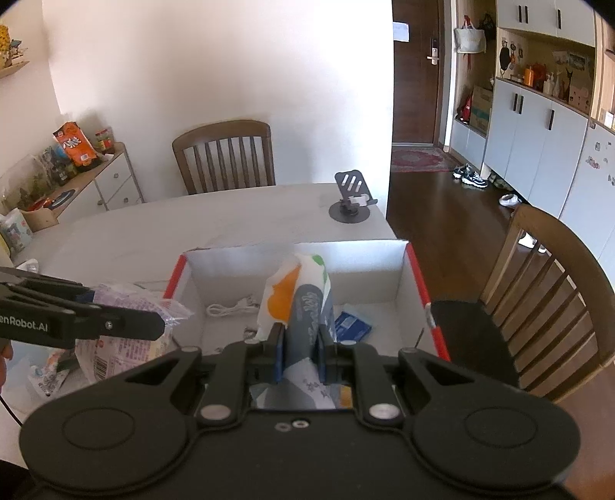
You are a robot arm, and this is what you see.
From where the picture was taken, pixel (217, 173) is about 129 cm away.
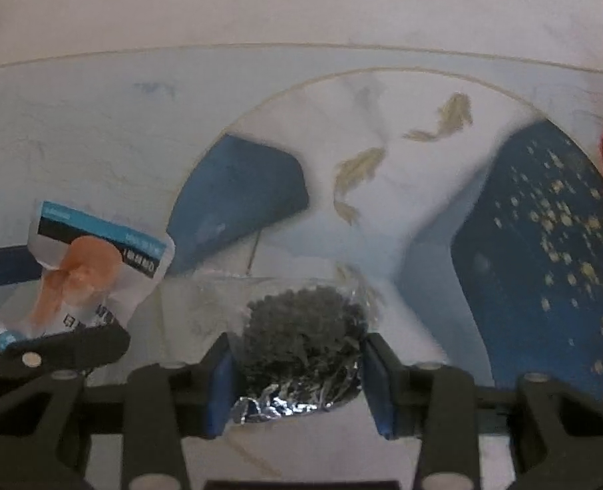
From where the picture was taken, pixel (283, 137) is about 28 cm away.
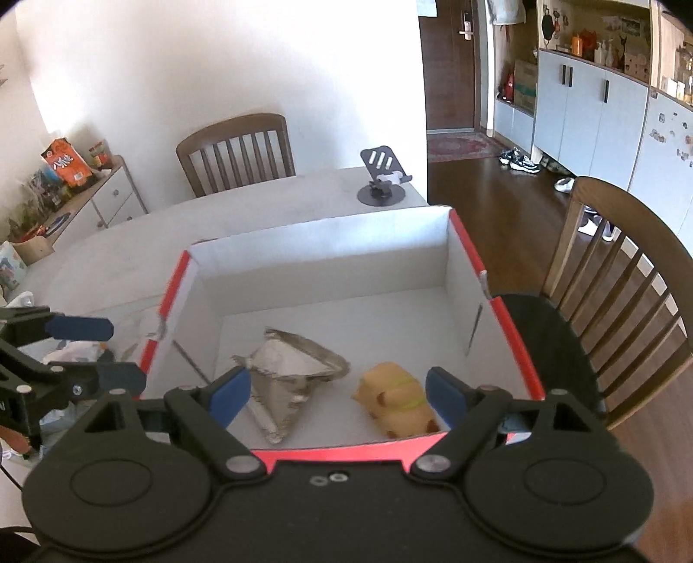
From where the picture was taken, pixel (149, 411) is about 7 cm away.
